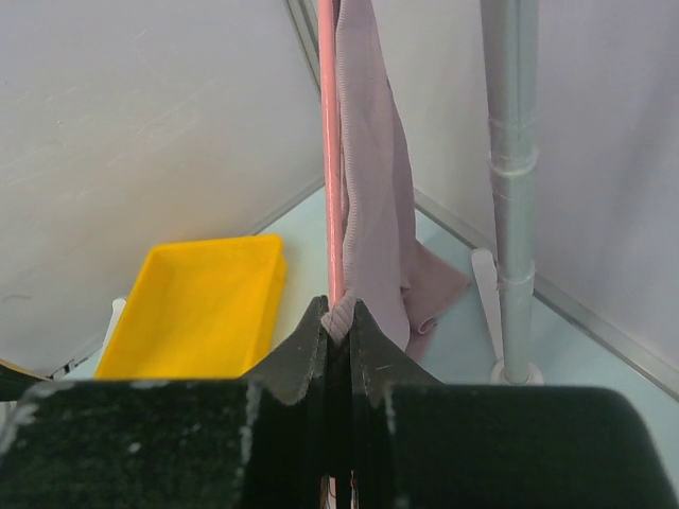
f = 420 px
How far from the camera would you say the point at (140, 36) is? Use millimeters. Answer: 535 millimeters
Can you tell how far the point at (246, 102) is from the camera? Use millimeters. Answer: 667 millimeters
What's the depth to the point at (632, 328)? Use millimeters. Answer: 458 millimeters
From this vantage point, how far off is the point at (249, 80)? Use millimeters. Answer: 649 millimeters
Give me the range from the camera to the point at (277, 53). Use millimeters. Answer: 649 millimeters
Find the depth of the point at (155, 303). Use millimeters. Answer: 688 millimeters
